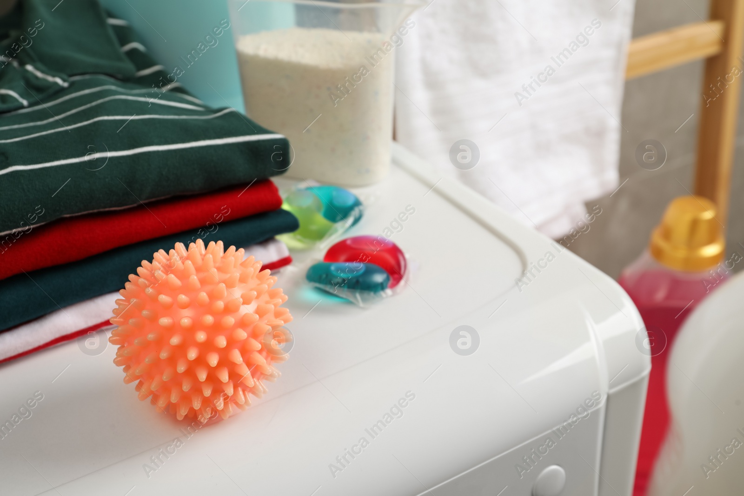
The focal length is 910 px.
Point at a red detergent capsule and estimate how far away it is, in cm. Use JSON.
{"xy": [370, 254], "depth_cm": 41.9}
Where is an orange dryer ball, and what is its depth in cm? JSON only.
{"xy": [199, 330], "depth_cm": 33.1}
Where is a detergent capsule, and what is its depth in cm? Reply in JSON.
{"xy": [350, 280], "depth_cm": 40.2}
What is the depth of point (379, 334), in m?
0.387
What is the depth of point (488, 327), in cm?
38.4
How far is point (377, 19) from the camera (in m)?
0.462
